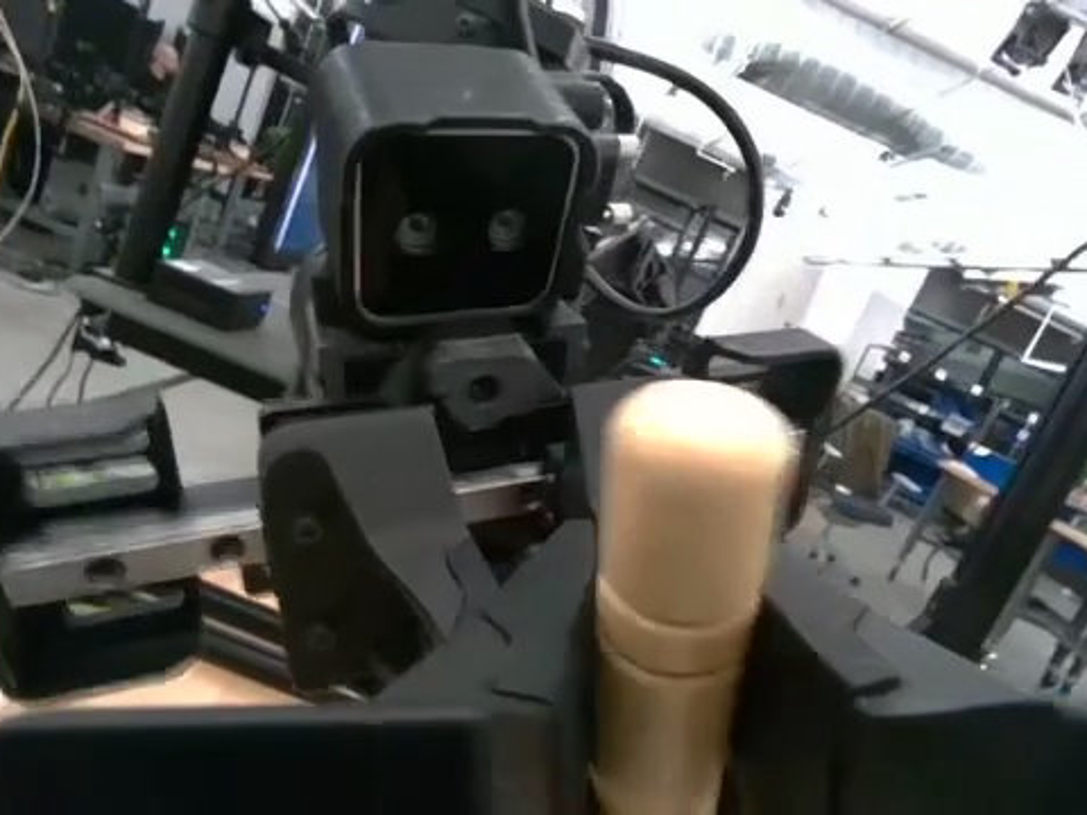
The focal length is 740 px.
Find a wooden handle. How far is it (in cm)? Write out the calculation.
Location: (682, 635)
Edge pixels: (596, 593), (758, 604)
Span in the image = sqrt((758 - 596)**2 + (604 - 593)**2) = 162 px
True span ~ 1.7 cm
Depth = focal length * true span / span in the image = 740 * 1.7 / 162 = 7.8 cm
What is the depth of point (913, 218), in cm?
519.5
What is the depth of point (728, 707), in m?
0.08
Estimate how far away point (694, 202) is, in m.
5.08
